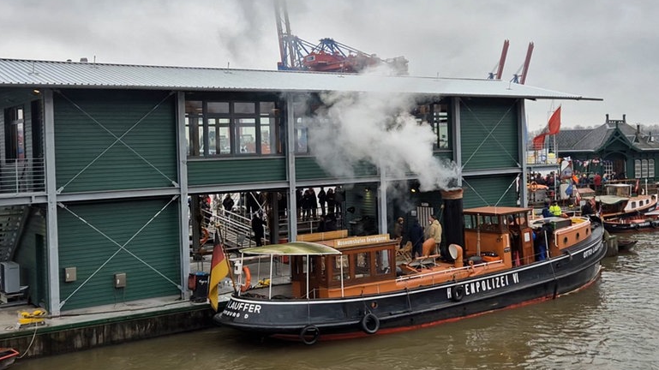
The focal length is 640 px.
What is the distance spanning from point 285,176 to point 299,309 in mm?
5002

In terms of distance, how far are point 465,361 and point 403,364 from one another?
57.9 inches

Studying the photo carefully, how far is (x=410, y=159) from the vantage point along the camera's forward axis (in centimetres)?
2074

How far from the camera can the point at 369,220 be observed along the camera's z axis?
23.0 m

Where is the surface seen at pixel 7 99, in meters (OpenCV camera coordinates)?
(-9.23, -2.45, 18.46)

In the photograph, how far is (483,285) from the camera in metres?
17.7

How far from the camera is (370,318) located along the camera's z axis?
15790mm

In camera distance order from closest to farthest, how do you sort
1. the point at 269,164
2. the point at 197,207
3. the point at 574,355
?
the point at 574,355 < the point at 269,164 < the point at 197,207

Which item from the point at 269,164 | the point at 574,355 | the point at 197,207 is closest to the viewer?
the point at 574,355

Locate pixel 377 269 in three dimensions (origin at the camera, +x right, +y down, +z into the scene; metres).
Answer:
(1.23, 2.14, 16.37)

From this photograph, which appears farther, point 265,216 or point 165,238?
point 265,216

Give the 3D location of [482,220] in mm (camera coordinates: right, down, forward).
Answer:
(5087, 1174, 21133)

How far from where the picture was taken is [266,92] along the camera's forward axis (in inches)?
721

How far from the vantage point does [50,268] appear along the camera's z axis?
15.8 metres

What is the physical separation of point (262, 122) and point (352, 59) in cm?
3470

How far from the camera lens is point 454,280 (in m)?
17.4

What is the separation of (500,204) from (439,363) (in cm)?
1038

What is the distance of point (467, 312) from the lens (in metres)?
17.5

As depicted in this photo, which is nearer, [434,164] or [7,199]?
[7,199]

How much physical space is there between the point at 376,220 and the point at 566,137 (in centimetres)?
3697

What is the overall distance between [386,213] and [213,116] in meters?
7.12

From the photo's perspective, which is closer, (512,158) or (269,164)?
(269,164)

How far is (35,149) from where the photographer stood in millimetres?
16749
